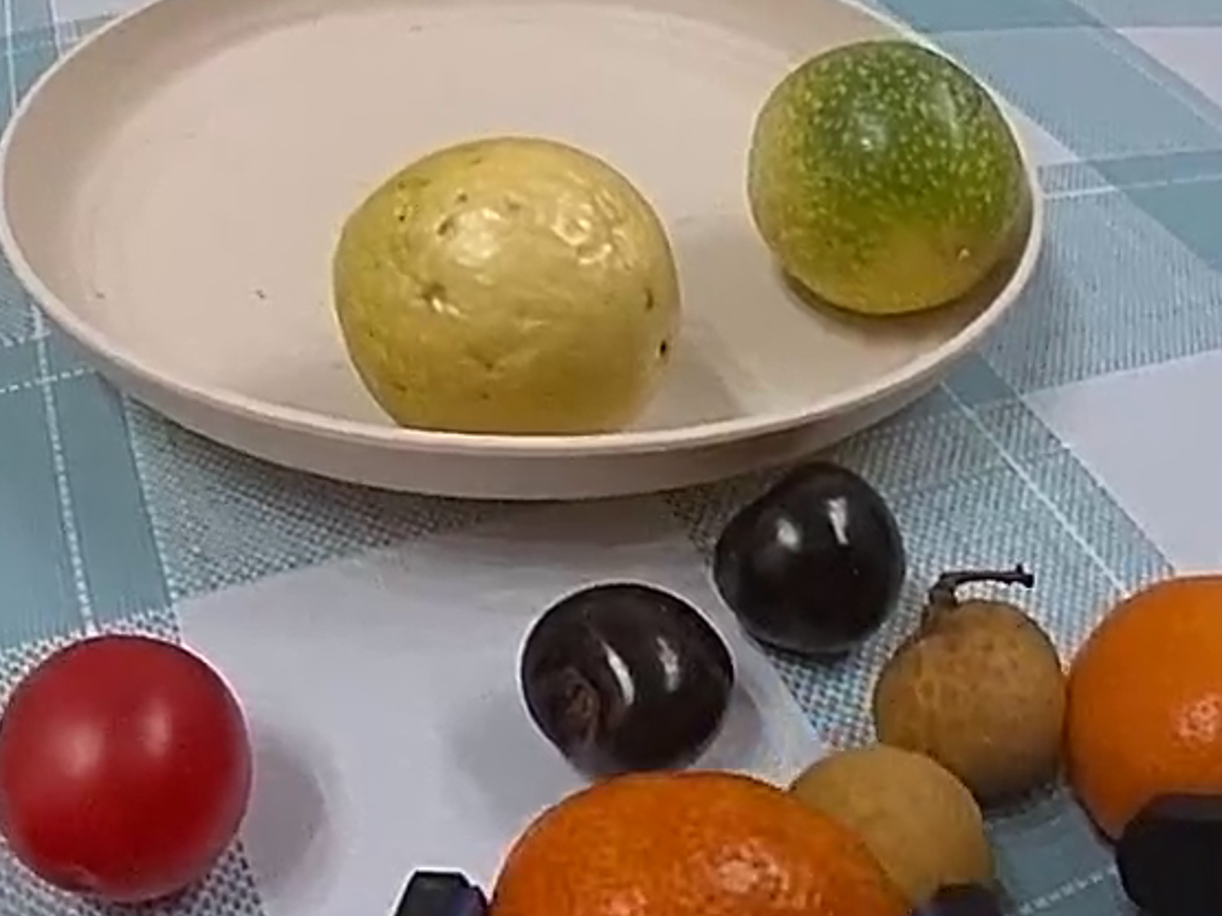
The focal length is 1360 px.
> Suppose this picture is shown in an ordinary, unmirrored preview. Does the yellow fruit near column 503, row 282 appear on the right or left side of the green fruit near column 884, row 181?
left
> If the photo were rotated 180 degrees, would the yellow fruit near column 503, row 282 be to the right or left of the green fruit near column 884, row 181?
right
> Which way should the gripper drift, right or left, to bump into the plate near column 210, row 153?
left
